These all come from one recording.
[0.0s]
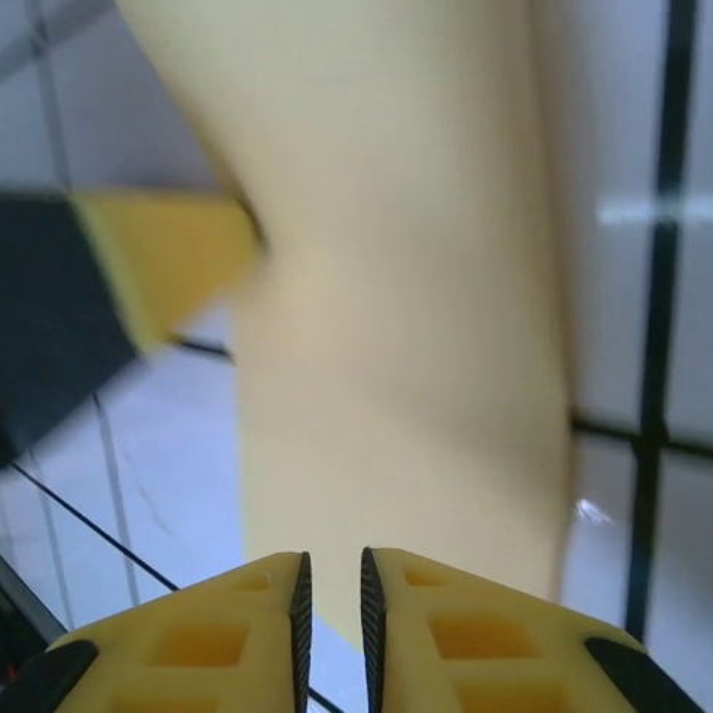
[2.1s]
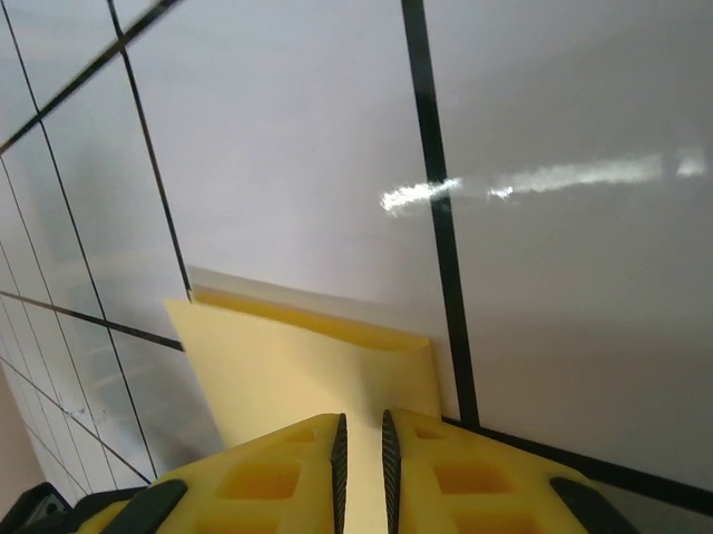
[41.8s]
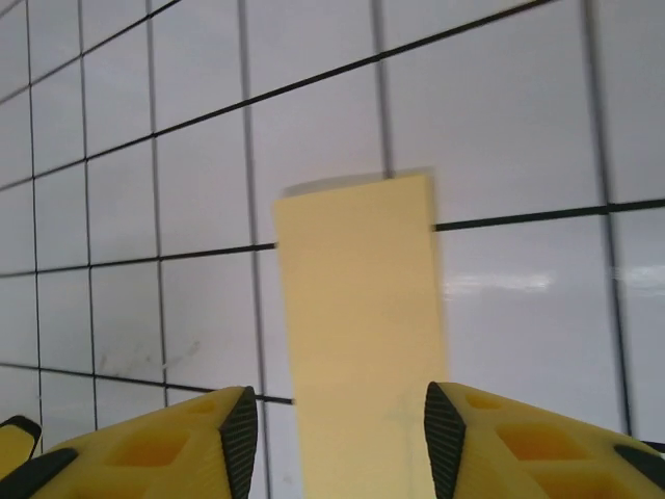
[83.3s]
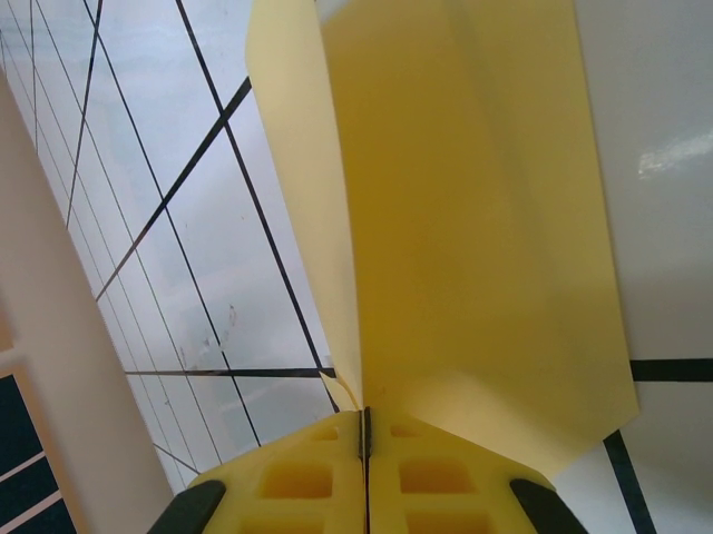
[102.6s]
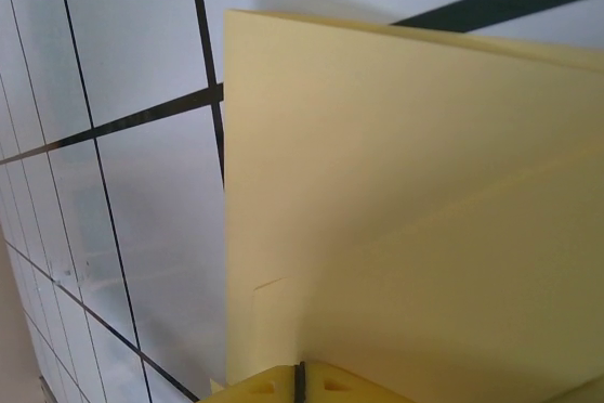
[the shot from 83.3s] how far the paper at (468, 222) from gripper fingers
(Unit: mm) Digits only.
50

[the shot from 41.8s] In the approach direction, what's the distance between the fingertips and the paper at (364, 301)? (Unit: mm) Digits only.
130

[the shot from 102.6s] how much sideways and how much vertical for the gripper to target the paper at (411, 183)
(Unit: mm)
right: 16, up: 50

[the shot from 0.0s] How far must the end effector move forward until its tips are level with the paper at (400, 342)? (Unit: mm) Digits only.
40

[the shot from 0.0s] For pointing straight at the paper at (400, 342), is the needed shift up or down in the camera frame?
up

